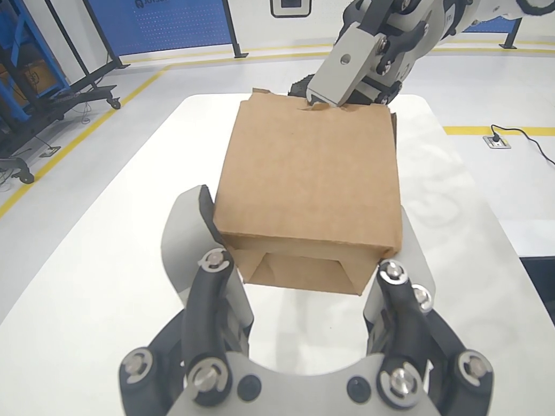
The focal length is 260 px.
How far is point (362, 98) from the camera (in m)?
0.187
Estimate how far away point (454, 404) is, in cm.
6.2
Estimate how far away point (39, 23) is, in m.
2.000
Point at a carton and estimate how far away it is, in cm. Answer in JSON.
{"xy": [311, 173], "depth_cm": 11.5}
